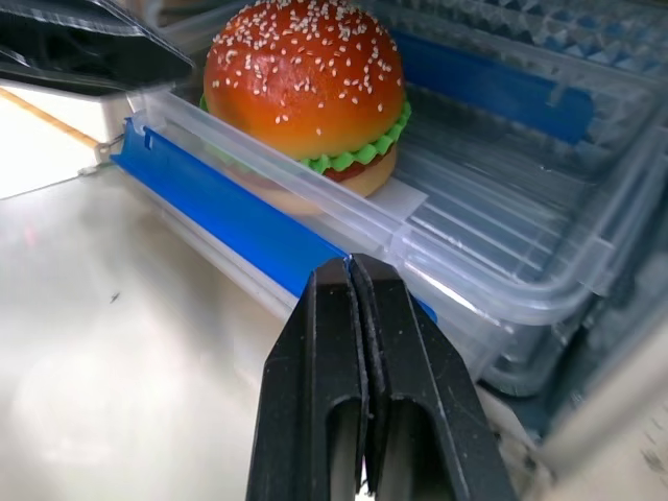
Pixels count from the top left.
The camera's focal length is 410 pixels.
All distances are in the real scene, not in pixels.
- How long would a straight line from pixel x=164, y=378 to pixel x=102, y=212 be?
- ~133 mm
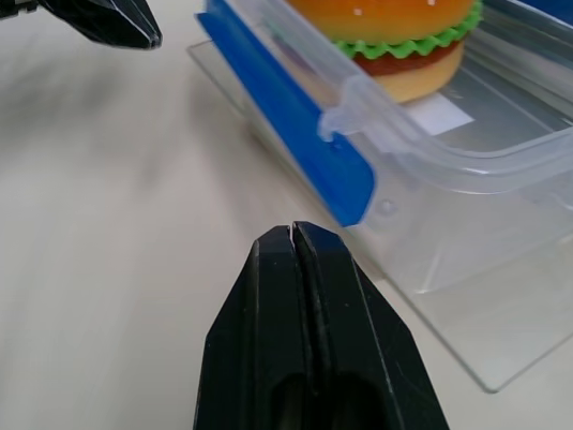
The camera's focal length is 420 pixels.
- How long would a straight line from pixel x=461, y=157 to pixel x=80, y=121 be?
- ~243 mm
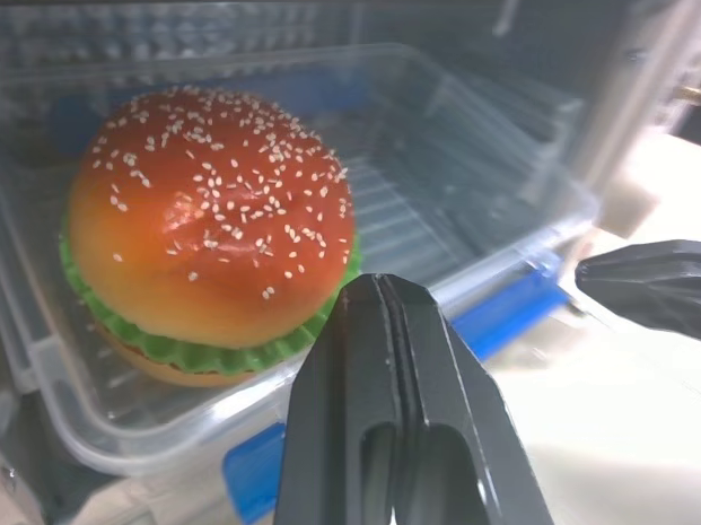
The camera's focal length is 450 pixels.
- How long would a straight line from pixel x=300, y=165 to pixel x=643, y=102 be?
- ~154 mm
